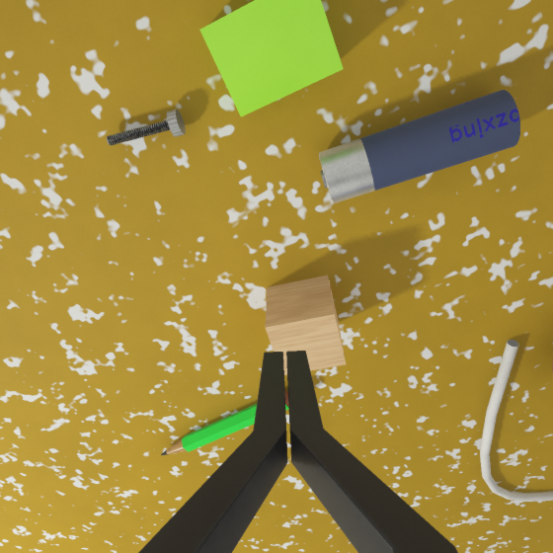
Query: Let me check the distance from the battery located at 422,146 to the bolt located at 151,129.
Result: 10.2 centimeters
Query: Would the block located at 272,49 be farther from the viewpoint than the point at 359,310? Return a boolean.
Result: False
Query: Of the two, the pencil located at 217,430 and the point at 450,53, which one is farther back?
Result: The pencil located at 217,430
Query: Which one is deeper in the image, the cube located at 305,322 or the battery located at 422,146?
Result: The cube
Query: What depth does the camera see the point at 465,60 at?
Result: 15.7 centimeters
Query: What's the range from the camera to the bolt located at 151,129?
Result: 16.5 centimeters
